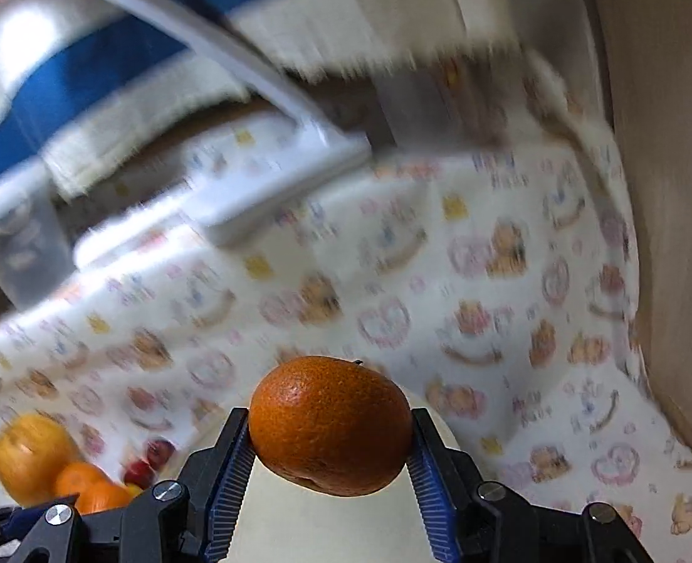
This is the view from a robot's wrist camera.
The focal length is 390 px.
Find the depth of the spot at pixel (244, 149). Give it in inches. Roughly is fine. Maybe 12 in.
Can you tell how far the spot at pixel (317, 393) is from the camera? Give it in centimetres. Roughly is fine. 9 cm or so.
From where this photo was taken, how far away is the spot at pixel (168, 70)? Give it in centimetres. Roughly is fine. Roughly 26 cm.
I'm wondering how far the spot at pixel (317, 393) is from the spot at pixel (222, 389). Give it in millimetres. Somewhere around 209 mm.
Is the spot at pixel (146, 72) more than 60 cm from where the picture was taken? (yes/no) No
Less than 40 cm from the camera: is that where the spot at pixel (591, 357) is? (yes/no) Yes
